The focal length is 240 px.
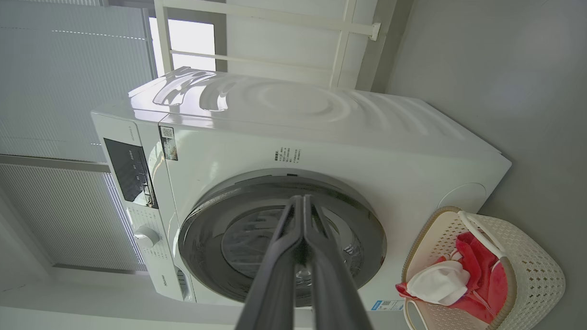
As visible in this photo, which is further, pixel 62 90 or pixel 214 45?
pixel 62 90

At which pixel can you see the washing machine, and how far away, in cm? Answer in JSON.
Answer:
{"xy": [372, 151], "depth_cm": 42.3}

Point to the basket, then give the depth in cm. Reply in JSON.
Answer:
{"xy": [535, 269], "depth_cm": 32.4}

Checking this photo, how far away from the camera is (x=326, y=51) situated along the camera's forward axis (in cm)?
112.8

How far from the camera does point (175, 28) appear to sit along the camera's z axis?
106.0 cm

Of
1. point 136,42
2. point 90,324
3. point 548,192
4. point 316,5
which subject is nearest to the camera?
point 548,192

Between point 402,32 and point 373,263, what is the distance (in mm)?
974

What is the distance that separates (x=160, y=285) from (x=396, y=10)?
1.329 m

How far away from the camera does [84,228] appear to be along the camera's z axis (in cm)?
201.4

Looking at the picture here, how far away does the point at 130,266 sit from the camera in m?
2.303

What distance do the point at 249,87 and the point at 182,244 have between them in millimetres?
411

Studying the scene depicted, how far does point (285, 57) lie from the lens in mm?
1142

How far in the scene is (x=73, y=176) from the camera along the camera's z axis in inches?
67.71

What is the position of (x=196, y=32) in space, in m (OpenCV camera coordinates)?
(-0.454, -0.616, 1.071)

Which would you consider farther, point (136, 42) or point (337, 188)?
point (136, 42)

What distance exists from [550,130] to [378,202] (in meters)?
0.332

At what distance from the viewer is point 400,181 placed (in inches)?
18.04

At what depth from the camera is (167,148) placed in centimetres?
43.1

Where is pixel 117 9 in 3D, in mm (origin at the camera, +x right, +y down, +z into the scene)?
(-960, -850, 1224)
